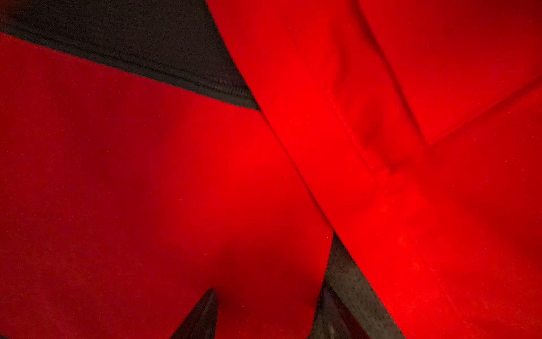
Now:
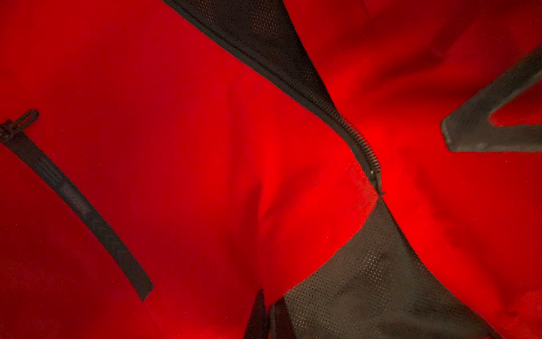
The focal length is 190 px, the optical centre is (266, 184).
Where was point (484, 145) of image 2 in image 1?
moved
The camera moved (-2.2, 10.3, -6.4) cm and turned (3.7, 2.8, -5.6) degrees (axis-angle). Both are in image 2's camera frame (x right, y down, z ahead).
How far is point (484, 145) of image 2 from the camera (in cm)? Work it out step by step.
Match in image 1: it moved, so can't triangulate
Depth ≈ 8.0 cm
